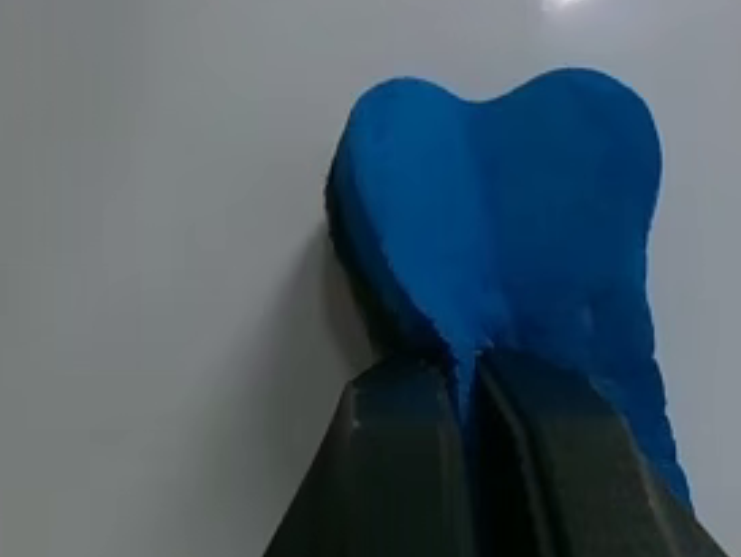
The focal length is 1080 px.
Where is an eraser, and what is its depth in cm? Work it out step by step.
Pixel: (498, 202)
Edge pixels: (367, 304), (646, 282)
Apparent size = √((646 − 367)² + (304 − 282)²) = 280 px
Actual size ≈ 2.8 cm
Depth = focal length × actual size / apparent size = 1080 × 2.8 / 280 = 10.8 cm
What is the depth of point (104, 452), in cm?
11.7
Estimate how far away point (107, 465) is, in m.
0.116
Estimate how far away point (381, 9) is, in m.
0.138
